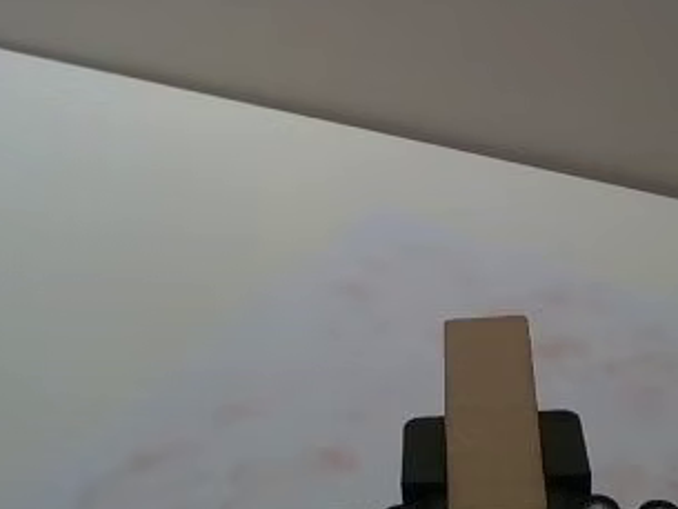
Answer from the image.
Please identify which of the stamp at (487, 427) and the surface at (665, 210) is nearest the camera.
The stamp at (487, 427) is closer to the camera.
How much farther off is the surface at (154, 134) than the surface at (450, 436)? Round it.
Something like 35 centimetres.
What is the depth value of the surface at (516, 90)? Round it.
Somewhere near 45 centimetres.
